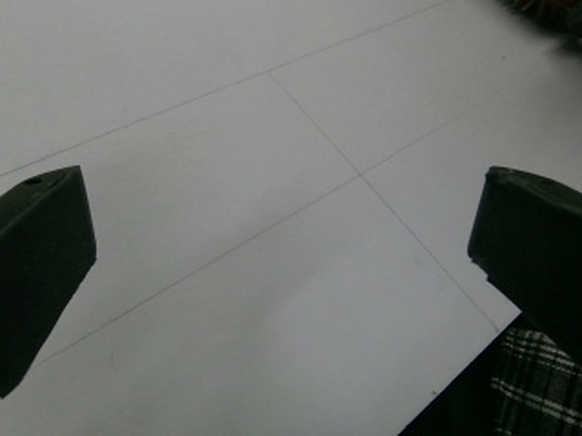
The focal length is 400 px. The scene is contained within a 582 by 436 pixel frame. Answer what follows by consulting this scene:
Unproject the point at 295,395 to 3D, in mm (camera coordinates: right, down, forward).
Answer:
(2, 76, 169)

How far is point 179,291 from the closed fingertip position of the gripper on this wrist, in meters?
0.092

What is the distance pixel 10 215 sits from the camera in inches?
2.50

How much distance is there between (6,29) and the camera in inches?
8.82

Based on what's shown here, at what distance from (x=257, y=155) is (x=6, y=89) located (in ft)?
0.473

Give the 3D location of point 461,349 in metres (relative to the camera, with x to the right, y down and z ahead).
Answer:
(0.081, 0.064, 0.197)

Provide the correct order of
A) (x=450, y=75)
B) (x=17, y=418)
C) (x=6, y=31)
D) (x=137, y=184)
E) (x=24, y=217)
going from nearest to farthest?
(x=24, y=217)
(x=17, y=418)
(x=137, y=184)
(x=6, y=31)
(x=450, y=75)

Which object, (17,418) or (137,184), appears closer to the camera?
(17,418)

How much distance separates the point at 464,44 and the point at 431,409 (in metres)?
0.265

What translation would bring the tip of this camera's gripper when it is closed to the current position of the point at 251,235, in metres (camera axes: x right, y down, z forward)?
(-0.015, 0.013, 0.091)

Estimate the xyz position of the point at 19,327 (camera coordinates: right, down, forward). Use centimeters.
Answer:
(-4.6, 1.9, 6.3)

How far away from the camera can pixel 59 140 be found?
0.651ft

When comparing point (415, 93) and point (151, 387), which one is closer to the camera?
point (151, 387)

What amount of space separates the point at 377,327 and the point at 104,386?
4.86 inches

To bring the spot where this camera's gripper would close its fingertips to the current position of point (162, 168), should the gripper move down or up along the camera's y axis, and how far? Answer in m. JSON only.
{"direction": "up", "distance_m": 0.022}

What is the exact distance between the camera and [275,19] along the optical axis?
0.928 ft

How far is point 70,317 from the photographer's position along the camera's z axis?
161 mm

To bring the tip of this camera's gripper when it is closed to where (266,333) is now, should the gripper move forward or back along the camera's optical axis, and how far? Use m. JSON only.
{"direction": "forward", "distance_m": 0.070}

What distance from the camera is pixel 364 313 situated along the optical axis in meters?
0.194

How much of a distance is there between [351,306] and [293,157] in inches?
3.52

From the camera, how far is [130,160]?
0.203m

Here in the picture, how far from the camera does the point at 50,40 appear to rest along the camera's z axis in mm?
228

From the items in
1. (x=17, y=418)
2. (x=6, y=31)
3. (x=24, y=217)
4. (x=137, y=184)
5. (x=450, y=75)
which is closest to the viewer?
(x=24, y=217)

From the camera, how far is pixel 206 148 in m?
0.218

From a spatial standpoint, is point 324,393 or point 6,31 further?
point 6,31

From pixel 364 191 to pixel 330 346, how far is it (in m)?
0.090

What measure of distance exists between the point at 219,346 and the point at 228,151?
0.347 ft
